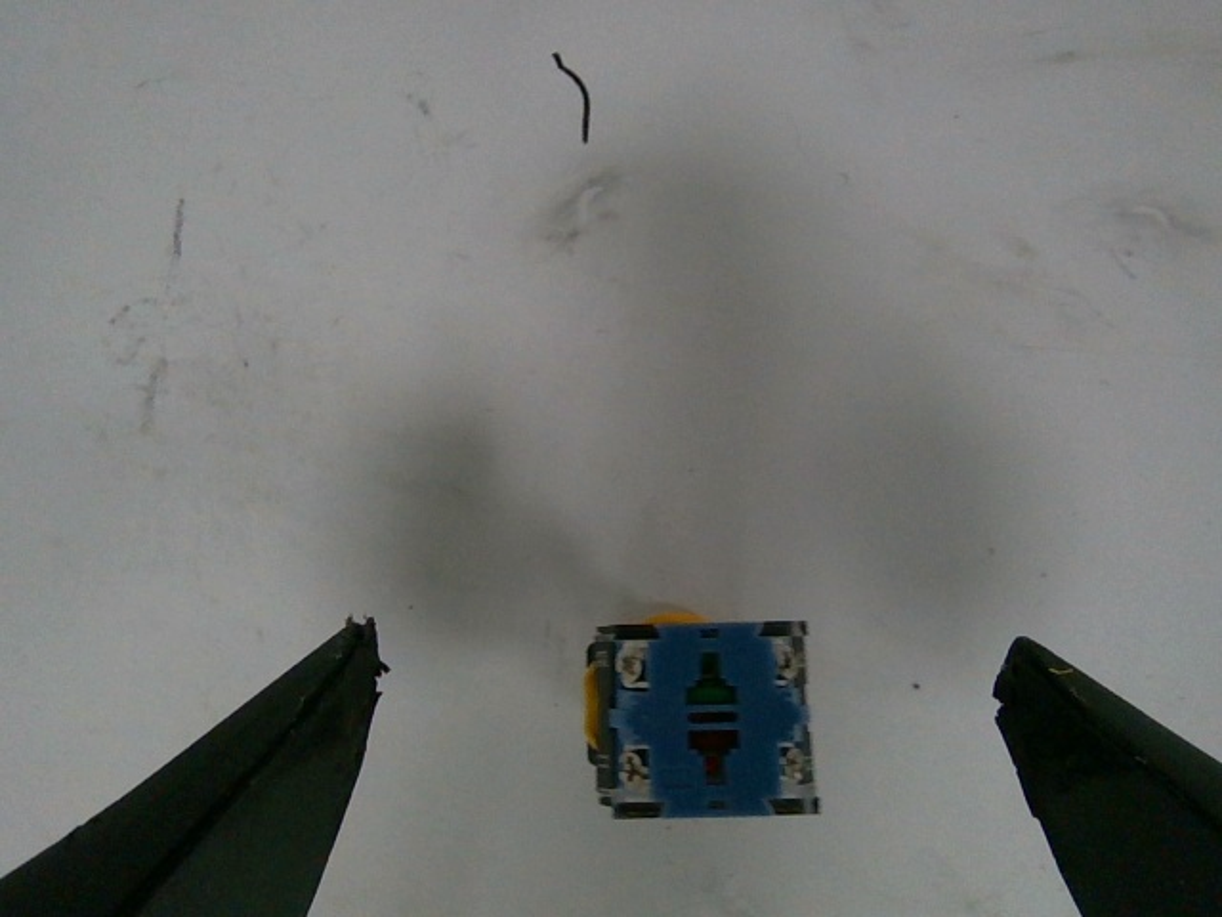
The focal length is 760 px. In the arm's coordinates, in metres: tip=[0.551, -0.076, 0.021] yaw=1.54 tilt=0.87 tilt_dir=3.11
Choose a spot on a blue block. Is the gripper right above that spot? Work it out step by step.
Blue block: pixel (705, 717)
Spot straight below the gripper: (665, 647)
Gap right in the image ≈ 0.006 m
Gap up in the image ≈ -0.011 m
Image right, in the arm's axes = (cos(yaw), sin(yaw)) = (cos(1.54), sin(1.54)) = (0.031, 1.000)
Image up, in the arm's axes = (-sin(yaw), cos(yaw)) = (-1.000, 0.031)
Move = gap right × image right + gap up × image up = 0.006 × (0.031, 1.000) + (-0.011) × (-1.000, 0.031) = (0.011, 0.006) m
Goal = tip + move = (0.551, -0.076) + (0.011, 0.006) = (0.562, -0.070) m
Length of the move = √(0.011² + 0.006²) = 0.013 m
Lined up (within 0.02 m)? 0.013 < 0.02, so yes
